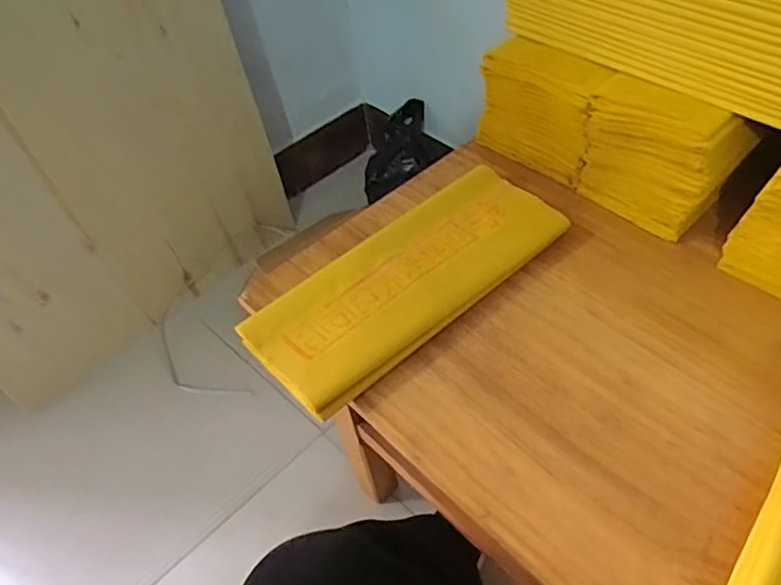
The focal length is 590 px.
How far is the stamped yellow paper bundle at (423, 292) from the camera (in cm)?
56.8
